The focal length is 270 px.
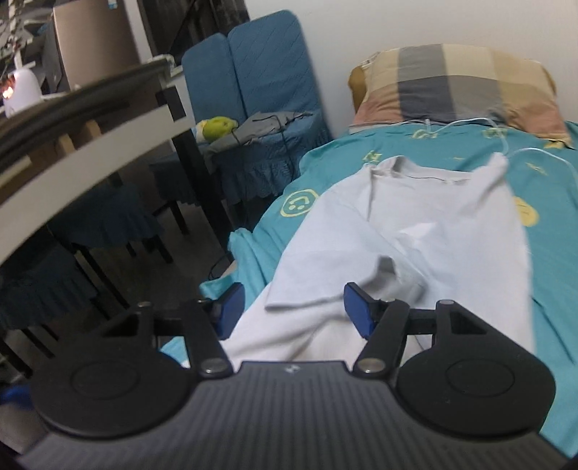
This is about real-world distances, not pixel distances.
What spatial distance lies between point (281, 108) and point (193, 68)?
56.2 cm

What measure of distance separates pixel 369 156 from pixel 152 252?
1335mm

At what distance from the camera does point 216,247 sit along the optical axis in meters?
1.295

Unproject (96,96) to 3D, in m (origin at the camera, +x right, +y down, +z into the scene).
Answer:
(-0.484, -0.319, 0.472)

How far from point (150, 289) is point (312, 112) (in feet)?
3.750

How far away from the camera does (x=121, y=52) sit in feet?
4.310

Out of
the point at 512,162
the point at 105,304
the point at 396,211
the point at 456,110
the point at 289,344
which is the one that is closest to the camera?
the point at 289,344

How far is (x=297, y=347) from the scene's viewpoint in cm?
23.8

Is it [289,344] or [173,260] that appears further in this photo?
[173,260]

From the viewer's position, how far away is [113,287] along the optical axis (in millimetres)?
941

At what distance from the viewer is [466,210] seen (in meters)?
0.321

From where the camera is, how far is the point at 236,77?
1216 mm

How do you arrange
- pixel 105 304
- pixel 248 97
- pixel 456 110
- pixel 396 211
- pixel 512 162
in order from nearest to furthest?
pixel 396 211 → pixel 512 162 → pixel 456 110 → pixel 105 304 → pixel 248 97

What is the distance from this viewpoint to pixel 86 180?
47.7 centimetres

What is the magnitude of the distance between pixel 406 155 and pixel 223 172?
28.60 inches

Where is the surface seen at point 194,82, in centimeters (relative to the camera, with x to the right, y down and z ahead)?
(-54.8, -79.0, 126.1)

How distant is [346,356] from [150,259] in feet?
4.728

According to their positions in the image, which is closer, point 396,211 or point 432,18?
point 396,211

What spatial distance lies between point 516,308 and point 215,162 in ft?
3.391

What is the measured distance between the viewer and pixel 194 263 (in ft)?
4.081

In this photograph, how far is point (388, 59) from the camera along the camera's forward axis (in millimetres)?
846

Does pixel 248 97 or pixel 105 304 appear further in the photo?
pixel 248 97

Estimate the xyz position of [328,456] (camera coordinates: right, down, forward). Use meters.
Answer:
(0.006, 0.038, 0.032)
